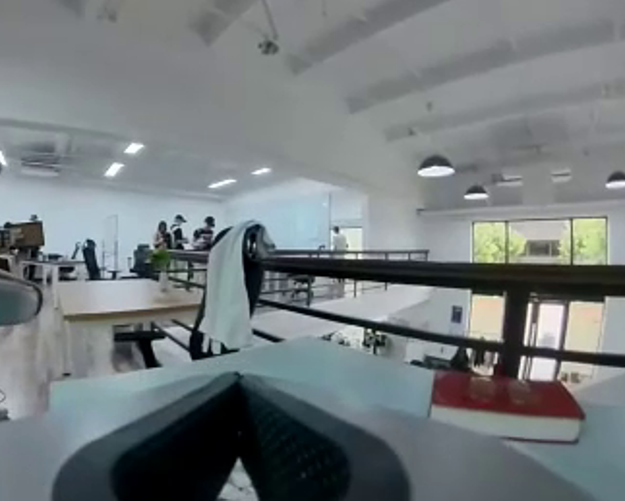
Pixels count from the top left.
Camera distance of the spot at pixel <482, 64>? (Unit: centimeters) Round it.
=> About 352 centimeters.
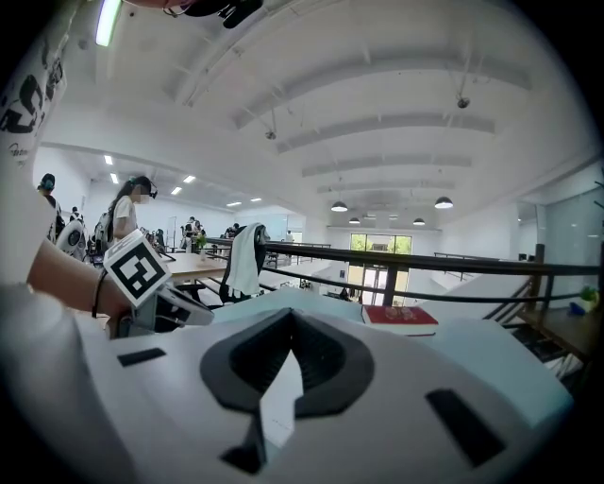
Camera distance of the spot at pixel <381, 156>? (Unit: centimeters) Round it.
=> About 347 centimeters.
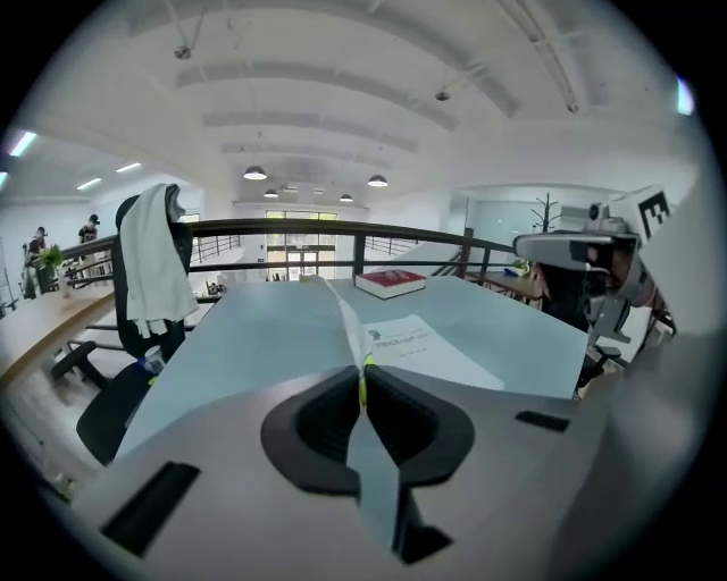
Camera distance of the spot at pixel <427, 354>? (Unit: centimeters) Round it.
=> About 29 centimeters.
